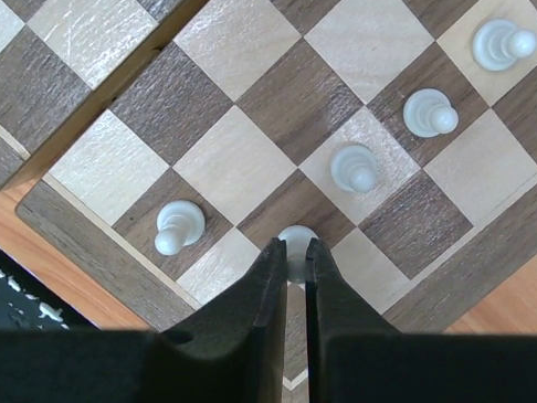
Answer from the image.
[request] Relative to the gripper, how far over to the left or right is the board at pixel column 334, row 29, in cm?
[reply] right: 1.1
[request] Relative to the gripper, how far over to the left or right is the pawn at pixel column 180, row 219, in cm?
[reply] left: 3.9
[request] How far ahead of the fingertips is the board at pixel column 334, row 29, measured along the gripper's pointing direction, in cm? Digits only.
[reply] 5.4
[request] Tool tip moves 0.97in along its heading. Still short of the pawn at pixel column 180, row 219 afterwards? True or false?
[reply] False.
